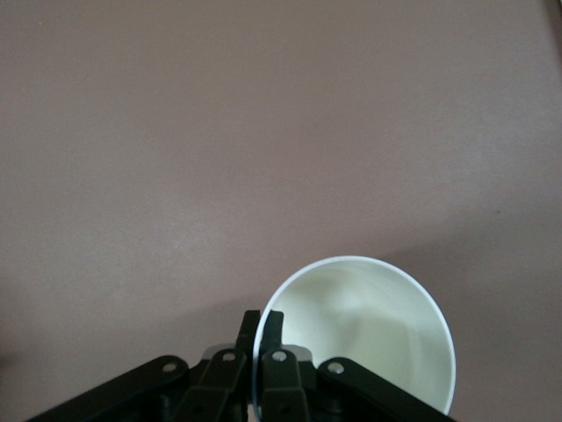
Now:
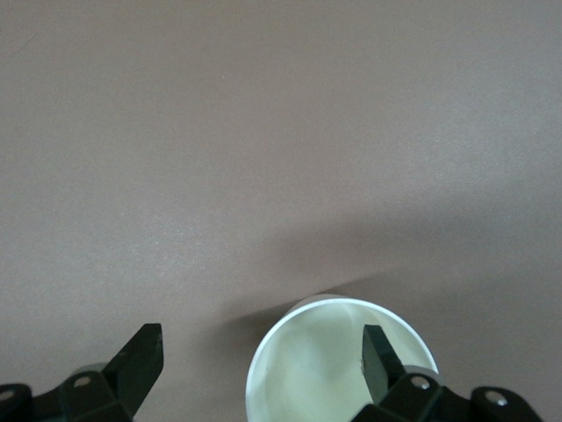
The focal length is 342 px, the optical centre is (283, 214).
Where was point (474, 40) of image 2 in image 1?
[416, 75]
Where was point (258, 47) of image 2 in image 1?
[251, 80]
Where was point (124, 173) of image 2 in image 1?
[150, 173]
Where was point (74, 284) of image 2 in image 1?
[113, 252]
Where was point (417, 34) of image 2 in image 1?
[372, 70]
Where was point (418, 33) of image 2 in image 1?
[372, 70]
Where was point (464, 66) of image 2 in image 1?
[407, 95]
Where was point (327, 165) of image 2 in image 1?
[298, 170]
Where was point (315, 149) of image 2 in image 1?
[290, 157]
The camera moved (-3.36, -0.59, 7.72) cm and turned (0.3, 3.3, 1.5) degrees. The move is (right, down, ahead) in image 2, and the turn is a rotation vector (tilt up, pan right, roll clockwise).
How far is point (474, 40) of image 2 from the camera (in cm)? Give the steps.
Same point in image 1: (416, 75)
Lens distortion: small
With the camera's turn undone = (416, 75) rotated by (-0.3, -3.3, -1.5) degrees = (390, 77)
Shift in x = 390 - 474 = -84 px
Pixels from centre = 390 - 283 = 107 px
Depth = (focal length · move right - pixels from centre · move ahead) / shift = (342 · (-3.36) - 107 · 7.72) / (-84) = (-1149.12 - 826.04) / (-84) = -1975.16 / (-84) = 23.5 cm
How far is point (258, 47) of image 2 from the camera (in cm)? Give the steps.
Same point in image 1: (251, 80)
Lens distortion: small
With the camera's turn undone = (251, 80) rotated by (-0.3, -3.3, -1.5) degrees = (228, 82)
Shift in y = 82 - 47 = 35 px
Pixels from centre = 82 - 214 = -132 px
Depth = (focal length · move down - pixels from centre · move ahead) / shift = (342 · (-0.59) - (-132) · 7.72) / 35 = (-201.78 - (-1019.04)) / 35 = 817.26 / 35 = 23.4 cm
